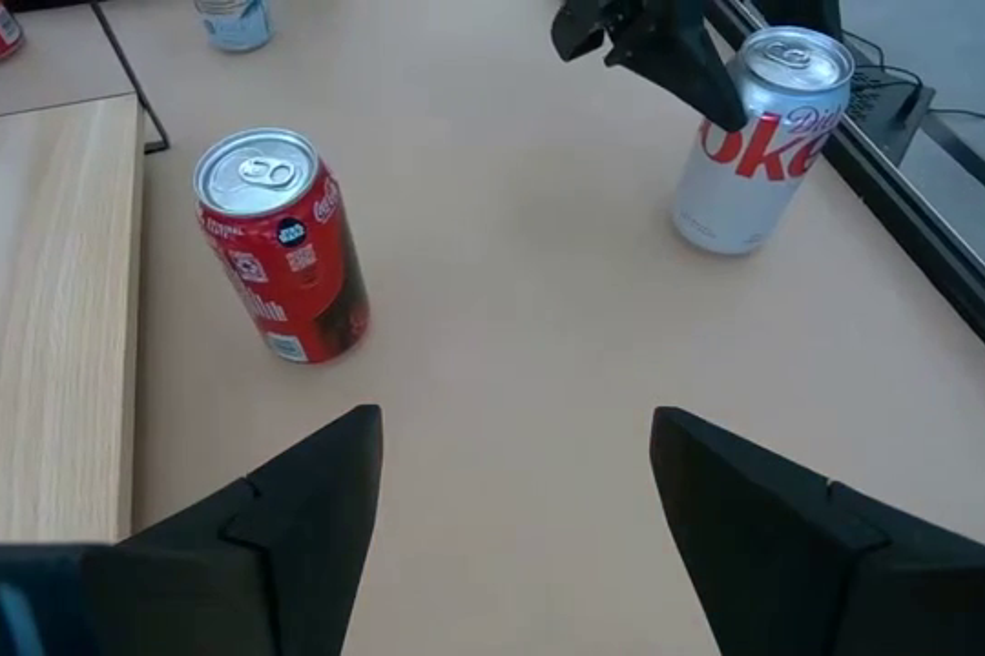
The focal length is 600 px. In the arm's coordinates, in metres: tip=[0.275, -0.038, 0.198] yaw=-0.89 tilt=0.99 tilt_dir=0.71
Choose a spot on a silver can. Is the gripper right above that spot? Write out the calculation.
Silver can: pixel (759, 139)
Going straight down, the gripper lands at: (501, 625)
Gap right in the image ≈ 0.139 m
Gap up in the image ≈ 0.214 m
Image right, in the arm's axes = (cos(yaw), sin(yaw)) = (cos(-0.89), sin(-0.89)) = (0.629, -0.777)
Image up, in the arm's axes = (-sin(yaw), cos(yaw)) = (0.777, 0.629)
Move = gap right × image right + gap up × image up = 0.139 × (0.629, -0.777) + 0.214 × (0.777, 0.629) = (0.254, 0.027) m
New position = tip + move = (0.275, -0.038) + (0.254, 0.027) = (0.529, -0.011) m
Length of the move = √(0.254² + 0.027²) = 0.255 m
Lined up (within 0.02 m)? 0.255 ≥ 0.02, so no
